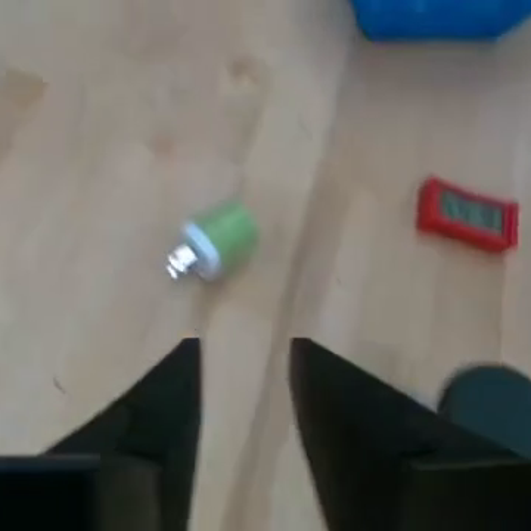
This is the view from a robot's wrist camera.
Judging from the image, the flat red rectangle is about 6.5 cm long.
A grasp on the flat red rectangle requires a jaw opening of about 3.3 cm.
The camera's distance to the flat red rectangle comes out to 30.5 cm.
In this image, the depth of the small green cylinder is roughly 25.5 cm.
